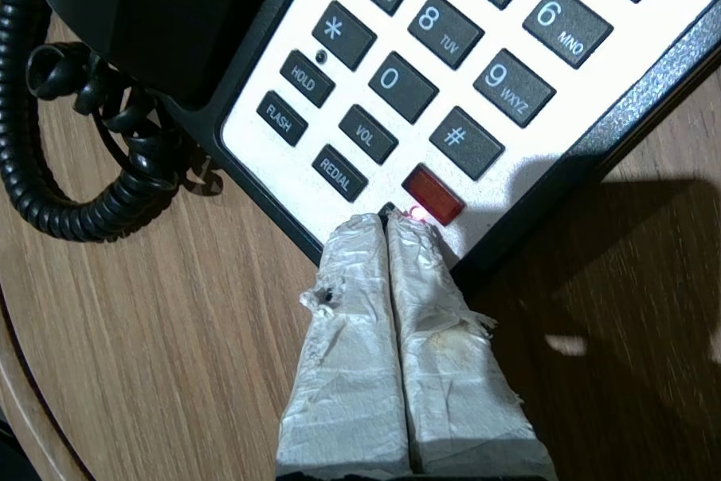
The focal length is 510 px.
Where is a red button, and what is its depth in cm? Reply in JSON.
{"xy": [423, 185], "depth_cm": 12.7}
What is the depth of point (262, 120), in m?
0.144
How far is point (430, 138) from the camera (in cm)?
12.4
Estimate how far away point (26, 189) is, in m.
0.210
